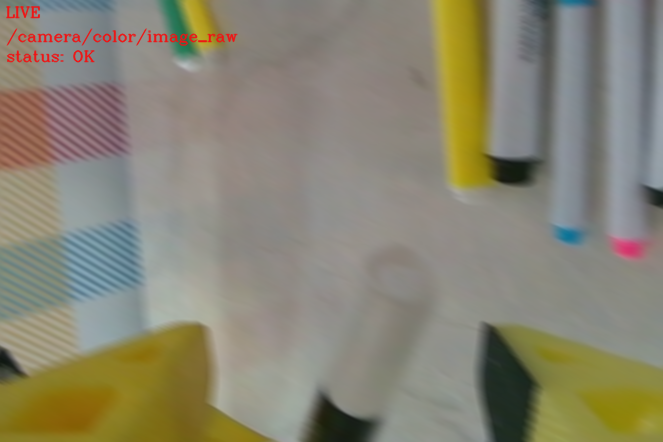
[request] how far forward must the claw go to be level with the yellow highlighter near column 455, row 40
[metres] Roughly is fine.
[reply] Approximately 0.12 meters.
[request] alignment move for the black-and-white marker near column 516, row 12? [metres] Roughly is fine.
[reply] Right by 0.05 meters, up by 0.03 meters.
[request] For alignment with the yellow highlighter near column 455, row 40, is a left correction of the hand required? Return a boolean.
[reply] False
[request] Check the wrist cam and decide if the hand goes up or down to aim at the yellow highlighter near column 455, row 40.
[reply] Up.
